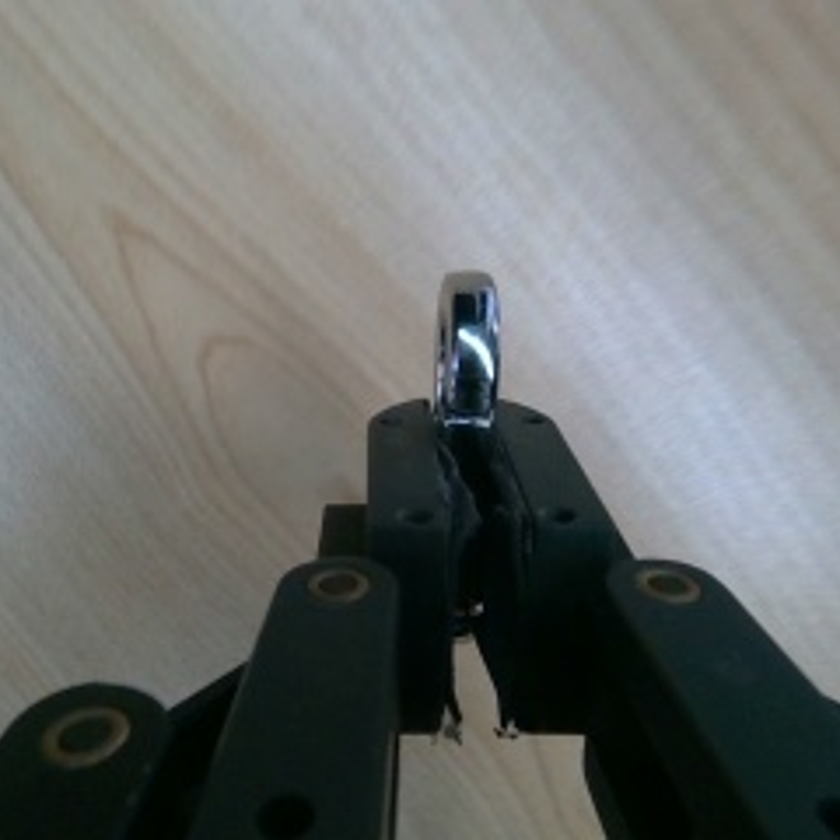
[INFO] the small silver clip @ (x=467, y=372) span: 2 cm
